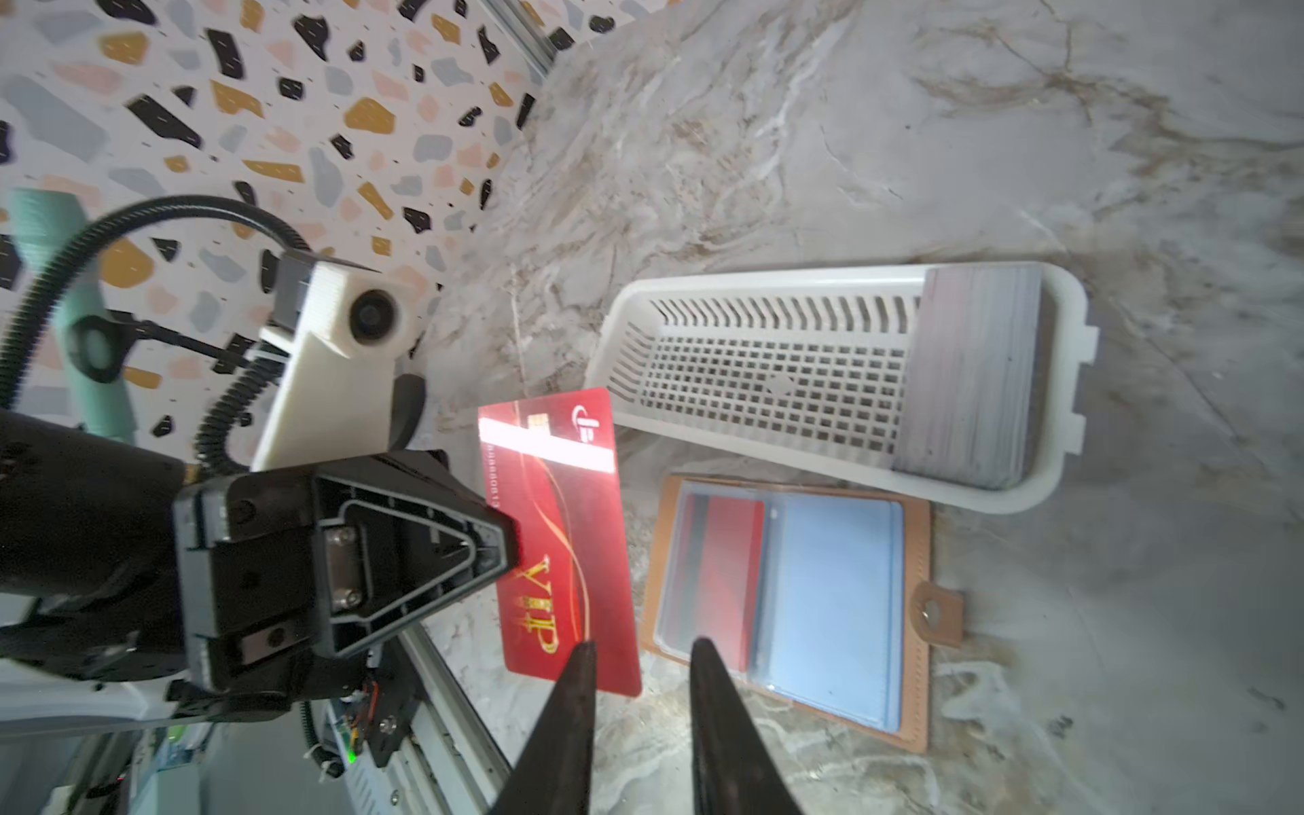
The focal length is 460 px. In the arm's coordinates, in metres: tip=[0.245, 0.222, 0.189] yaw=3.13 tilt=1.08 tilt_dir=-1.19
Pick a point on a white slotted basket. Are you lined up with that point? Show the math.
White slotted basket: at (705, 283)
Going straight down, the gripper lands at: (850, 669)
Error right in the picture ≈ -0.044 m
Error up in the picture ≈ 0.218 m
Picture right, in the arm's axes = (cos(yaw), sin(yaw)) = (cos(3.13), sin(3.13)) = (-1.000, 0.012)
Picture up, in the arm's axes = (-sin(yaw), cos(yaw)) = (-0.012, -1.000)
Move = error right × picture right + error up × picture up = -0.044 × (-1.000, 0.012) + 0.218 × (-0.012, -1.000) = (0.041, -0.219) m
New position = tip + move = (0.245, 0.222) + (0.041, -0.219) = (0.286, 0.003) m
Distance to move = √(0.041² + (-0.219)²) = 0.223 m
Lined up (within 0.02 m)? 0.223 ≥ 0.02, so no
